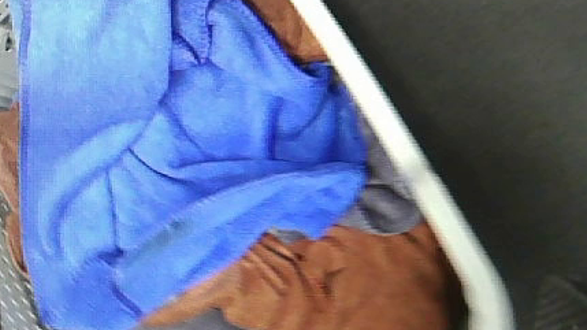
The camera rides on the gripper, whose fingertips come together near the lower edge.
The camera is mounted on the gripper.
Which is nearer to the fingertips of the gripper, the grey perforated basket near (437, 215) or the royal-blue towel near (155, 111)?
The grey perforated basket
